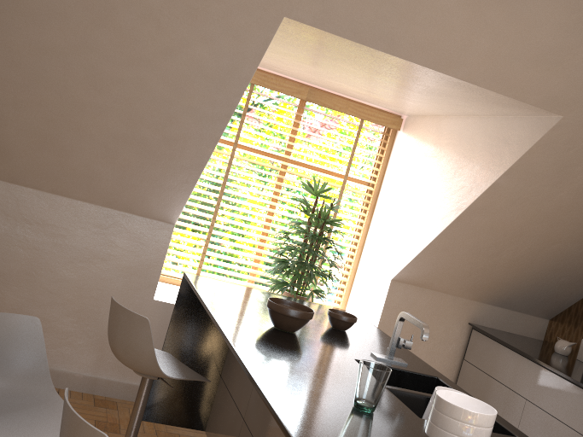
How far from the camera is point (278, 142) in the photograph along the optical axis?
5316 mm

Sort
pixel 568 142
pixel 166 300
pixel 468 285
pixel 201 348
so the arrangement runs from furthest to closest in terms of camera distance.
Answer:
pixel 468 285 > pixel 166 300 > pixel 201 348 > pixel 568 142

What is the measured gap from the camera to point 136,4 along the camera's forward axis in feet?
10.4

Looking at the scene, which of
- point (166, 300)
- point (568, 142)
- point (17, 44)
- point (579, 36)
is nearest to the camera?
point (579, 36)

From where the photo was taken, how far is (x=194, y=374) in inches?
129

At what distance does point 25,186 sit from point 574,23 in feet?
9.79

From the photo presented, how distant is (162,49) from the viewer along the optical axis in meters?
3.36

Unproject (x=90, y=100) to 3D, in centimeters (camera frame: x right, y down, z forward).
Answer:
(-97, -57, 366)

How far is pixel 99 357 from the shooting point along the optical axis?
451 centimetres

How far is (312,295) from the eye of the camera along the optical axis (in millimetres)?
4813

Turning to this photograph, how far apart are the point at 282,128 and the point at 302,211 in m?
0.73

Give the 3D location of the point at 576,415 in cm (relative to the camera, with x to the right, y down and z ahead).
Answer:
(150, 103, 397)

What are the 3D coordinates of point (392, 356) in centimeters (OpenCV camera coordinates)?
(43, 58, 321)

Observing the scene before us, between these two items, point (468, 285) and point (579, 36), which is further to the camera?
point (468, 285)

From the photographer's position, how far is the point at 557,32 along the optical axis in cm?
316

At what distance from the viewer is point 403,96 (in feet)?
14.7

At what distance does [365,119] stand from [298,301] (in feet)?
5.78

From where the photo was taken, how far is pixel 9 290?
4.33 metres

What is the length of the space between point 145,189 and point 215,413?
127 centimetres

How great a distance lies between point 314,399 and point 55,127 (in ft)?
7.26

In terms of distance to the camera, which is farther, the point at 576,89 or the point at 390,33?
the point at 576,89

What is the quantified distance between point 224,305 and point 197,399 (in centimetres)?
92

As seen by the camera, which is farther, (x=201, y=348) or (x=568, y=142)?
(x=201, y=348)
